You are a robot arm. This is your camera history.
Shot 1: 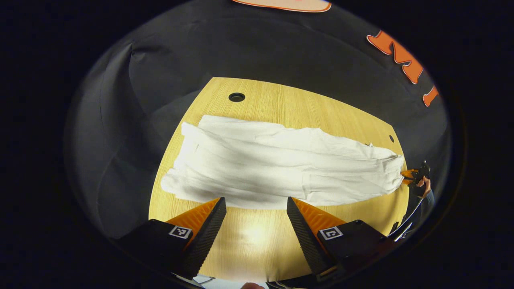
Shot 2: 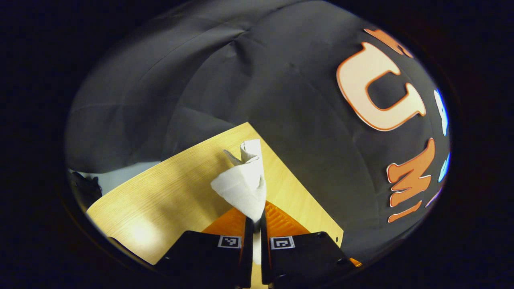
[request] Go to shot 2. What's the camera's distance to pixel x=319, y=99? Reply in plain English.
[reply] The range from the camera to pixel x=319, y=99 is 32.9 centimeters.
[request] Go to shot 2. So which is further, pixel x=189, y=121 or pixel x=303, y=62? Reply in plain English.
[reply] Of pixel x=189, y=121 and pixel x=303, y=62, the camera is farther from pixel x=189, y=121.
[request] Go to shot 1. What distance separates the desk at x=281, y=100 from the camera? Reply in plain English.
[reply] By my estimate, the desk at x=281, y=100 is 35.5 centimeters from the camera.
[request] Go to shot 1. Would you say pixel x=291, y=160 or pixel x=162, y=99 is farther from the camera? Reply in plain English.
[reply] Of the two, pixel x=291, y=160 and pixel x=162, y=99, the farther is pixel x=162, y=99.
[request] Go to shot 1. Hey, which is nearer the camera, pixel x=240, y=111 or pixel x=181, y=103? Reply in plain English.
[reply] Looking at pixel x=240, y=111 and pixel x=181, y=103, the camera sits closer to pixel x=240, y=111.
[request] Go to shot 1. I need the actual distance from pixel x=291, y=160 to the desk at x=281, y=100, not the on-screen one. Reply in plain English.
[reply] The Euclidean distance from pixel x=291, y=160 to the desk at x=281, y=100 measures 21.2 centimeters.
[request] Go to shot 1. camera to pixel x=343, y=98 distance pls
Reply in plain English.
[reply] The distance between the lens and pixel x=343, y=98 is 39.3 centimeters.
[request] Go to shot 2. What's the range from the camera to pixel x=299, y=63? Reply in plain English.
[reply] Seen from the camera, pixel x=299, y=63 lies at a depth of 28.3 centimeters.
